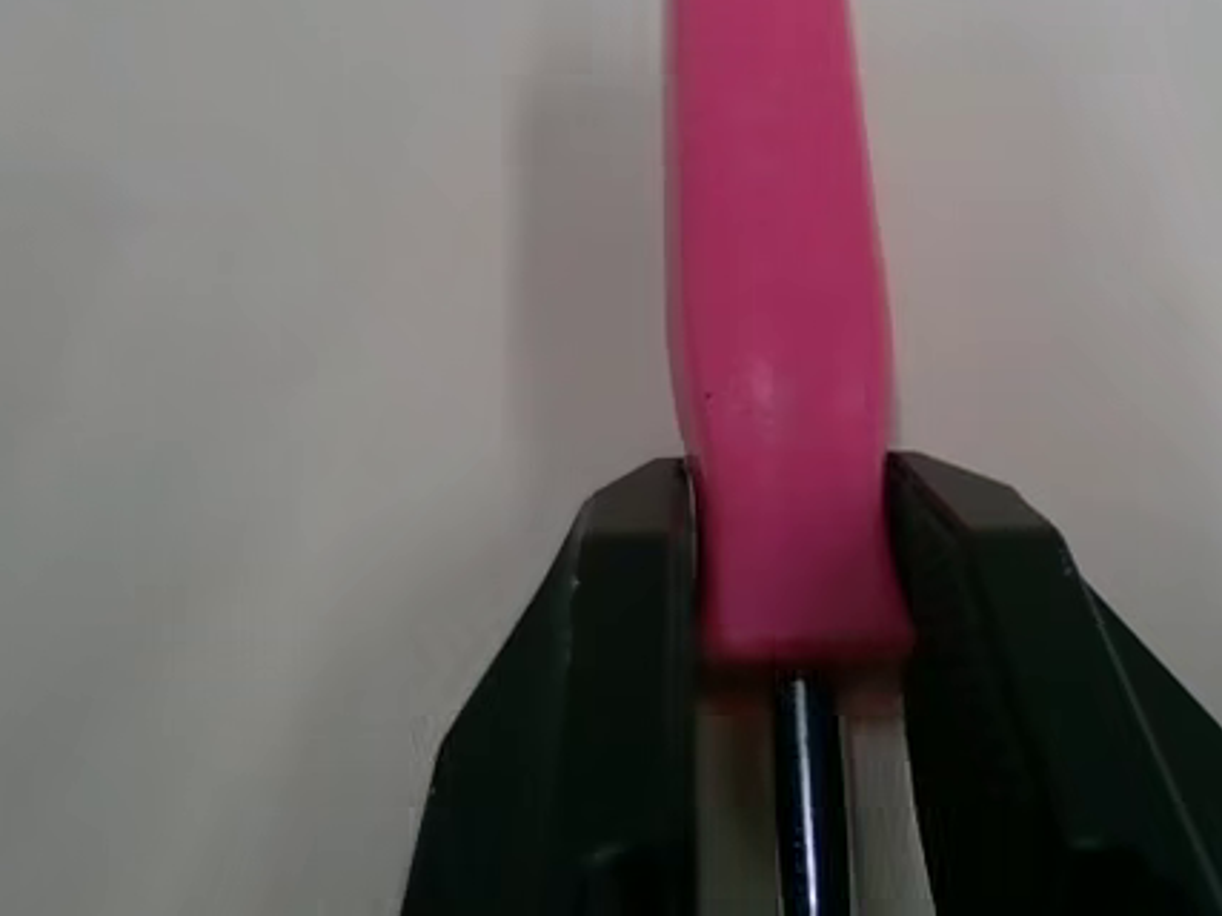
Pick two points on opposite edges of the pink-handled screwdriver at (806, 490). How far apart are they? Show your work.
Actual size: about 1.5 cm
Endpoints: (700, 497), (883, 485)
Apparent size = sqrt((883 - 700)^2 + (497 - 485)^2) = 183 px
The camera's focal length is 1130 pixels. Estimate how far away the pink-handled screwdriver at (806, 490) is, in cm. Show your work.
Distance from the camera = focal length * actual size / apparent size = 1130 * 1.5 / 183 = 9.3 cm
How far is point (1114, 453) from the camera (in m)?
0.111
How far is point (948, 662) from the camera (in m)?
0.074
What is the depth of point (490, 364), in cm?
12.6
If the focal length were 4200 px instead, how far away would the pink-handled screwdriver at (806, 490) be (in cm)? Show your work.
Distance from the camera = focal length * actual size / apparent size = 4200 * 1.5 / 183 = 34.4 cm
